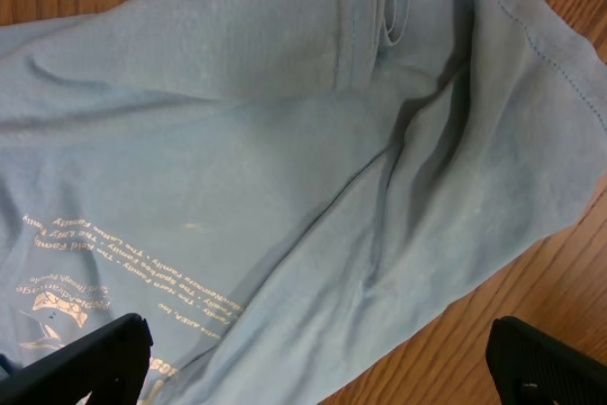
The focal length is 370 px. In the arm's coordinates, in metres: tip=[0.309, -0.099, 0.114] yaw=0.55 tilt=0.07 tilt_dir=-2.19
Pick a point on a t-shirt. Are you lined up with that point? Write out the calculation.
T-shirt: at (262, 170)
Going straight down, the gripper lands at: (333, 166)
Gap right in the picture ≈ -0.041 m
Gap up in the picture ≈ -0.003 m
Picture right, in the arm's axes = (cos(yaw), sin(yaw)) = (cos(0.55), sin(0.55)) = (0.853, 0.523)
Picture up, in the arm's axes = (-sin(yaw), cos(yaw)) = (-0.523, 0.853)
Move = gap right × picture right + gap up × picture up = -0.041 × (0.853, 0.523) + (-0.003) × (-0.523, 0.853) = (-0.033, -0.024) m
Goal = tip + move = (0.309, -0.099) + (-0.033, -0.024) = (0.276, -0.123) m
Length of the move = √((-0.033)² + (-0.024)²) = 0.041 m
Lined up (within 0.02 m)? 0.041 ≥ 0.02, so no
